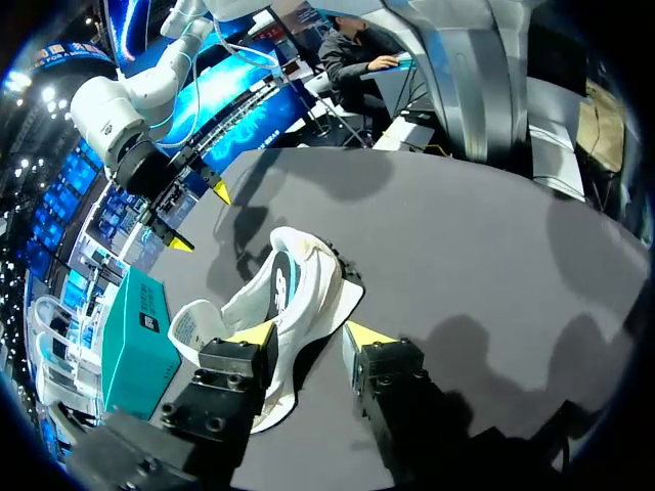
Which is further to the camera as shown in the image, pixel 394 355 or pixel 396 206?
pixel 396 206

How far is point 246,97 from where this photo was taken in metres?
1.90

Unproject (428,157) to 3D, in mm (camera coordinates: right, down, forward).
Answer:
(189, -154, 323)

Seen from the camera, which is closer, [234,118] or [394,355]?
[394,355]

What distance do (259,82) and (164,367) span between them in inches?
103.50

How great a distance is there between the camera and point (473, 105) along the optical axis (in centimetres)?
36.5

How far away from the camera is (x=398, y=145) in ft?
2.34

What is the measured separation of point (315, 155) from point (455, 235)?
15.34 inches

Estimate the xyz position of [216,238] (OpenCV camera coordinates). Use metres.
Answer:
(-0.277, -0.016, 0.533)

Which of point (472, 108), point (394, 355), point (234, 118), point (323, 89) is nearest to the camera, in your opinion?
point (394, 355)

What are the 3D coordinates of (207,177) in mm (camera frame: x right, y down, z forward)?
(-161, -96, 269)

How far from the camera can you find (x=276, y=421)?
0.662ft

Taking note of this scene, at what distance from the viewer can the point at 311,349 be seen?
0.25m

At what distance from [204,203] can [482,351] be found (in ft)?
3.00

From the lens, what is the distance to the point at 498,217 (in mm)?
208

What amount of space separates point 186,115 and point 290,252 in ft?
7.20

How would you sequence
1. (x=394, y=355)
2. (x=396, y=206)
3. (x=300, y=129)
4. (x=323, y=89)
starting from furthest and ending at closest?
(x=300, y=129), (x=323, y=89), (x=396, y=206), (x=394, y=355)

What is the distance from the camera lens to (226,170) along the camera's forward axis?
0.84 metres

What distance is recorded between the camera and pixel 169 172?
24.1cm

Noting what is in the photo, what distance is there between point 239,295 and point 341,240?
16.7 cm

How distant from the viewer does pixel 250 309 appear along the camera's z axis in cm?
24.2

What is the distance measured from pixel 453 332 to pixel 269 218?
0.40 metres

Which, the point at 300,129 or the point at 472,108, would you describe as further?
the point at 300,129
